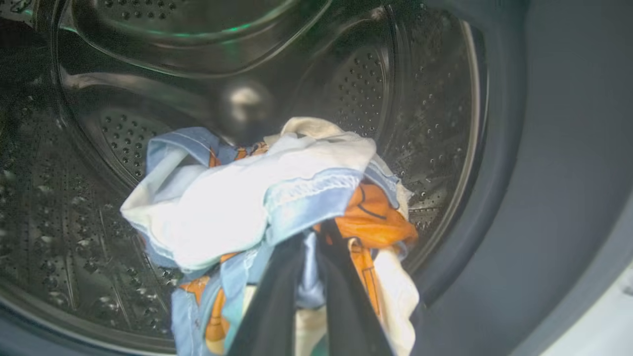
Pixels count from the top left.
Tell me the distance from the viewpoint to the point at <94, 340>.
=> 15.5 centimetres
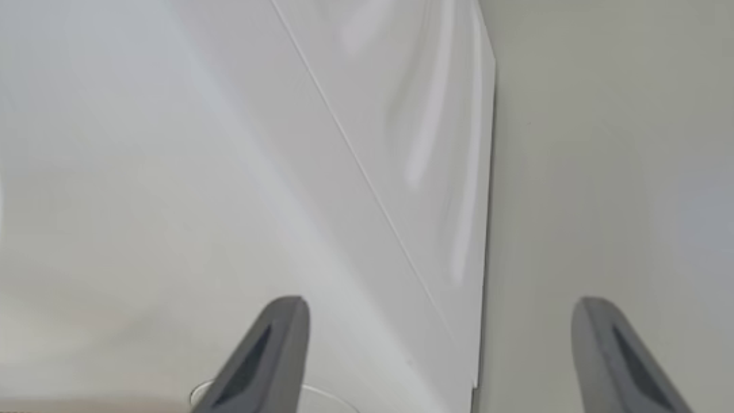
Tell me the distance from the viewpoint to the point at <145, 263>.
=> 30.4 centimetres
